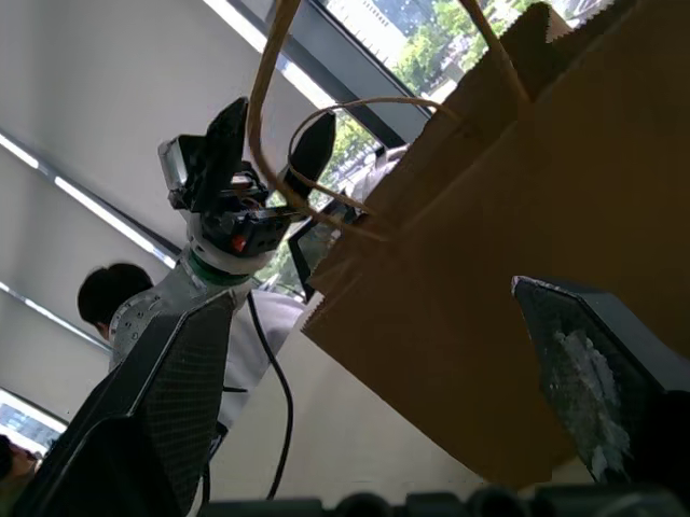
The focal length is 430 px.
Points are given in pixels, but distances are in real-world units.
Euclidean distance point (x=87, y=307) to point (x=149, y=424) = 40.2 in.
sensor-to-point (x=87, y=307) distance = 36.7 in.
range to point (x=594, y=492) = 1.9 in.
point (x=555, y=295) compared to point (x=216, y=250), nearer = Point (x=555, y=295).
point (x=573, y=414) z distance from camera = 3.2 in.
